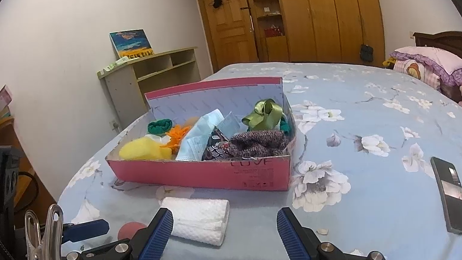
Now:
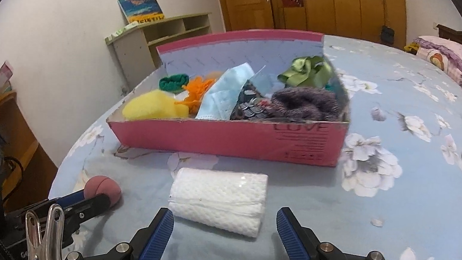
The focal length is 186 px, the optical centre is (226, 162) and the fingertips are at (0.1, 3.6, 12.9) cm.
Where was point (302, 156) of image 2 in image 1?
[257, 184]
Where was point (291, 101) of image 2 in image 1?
[244, 143]
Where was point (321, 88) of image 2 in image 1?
[271, 128]
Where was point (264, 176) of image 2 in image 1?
[225, 201]
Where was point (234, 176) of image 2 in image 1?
[203, 202]
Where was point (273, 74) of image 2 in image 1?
[240, 117]
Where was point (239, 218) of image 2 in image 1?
[206, 232]
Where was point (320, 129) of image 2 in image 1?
[266, 163]
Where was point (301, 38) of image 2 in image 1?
[263, 82]
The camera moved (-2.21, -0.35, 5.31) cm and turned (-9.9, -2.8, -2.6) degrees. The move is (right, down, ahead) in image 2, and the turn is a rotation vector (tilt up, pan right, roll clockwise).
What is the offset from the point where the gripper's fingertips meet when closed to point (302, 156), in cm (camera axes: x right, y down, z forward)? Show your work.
In image 1: (257, 184)
Lens distortion: too large to triangulate
Depth by eye ≈ 15.6 cm
Right of the camera ≈ 6.8 cm
Down from the camera ≈ -0.6 cm
From the fingertips = (right, down, depth) − fingertips = (6.8, -0.6, 15.6) − (0.1, 3.6, 12.9) = (6.7, -4.2, 2.7) cm
If I closed now, would that point be between the fingertips? no
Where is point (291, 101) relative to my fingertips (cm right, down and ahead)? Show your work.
In image 1: (244, 143)
Lens distortion: too large to triangulate
Depth by eye ≈ 13.3 cm
Right of the camera ≈ 5.1 cm
Down from the camera ≈ -4.7 cm
From the fingertips = (right, down, depth) − fingertips = (5.1, -4.7, 13.3) − (0.1, 3.6, 12.9) = (5.0, -8.3, 0.4) cm
If I closed now, would that point be between the fingertips? no
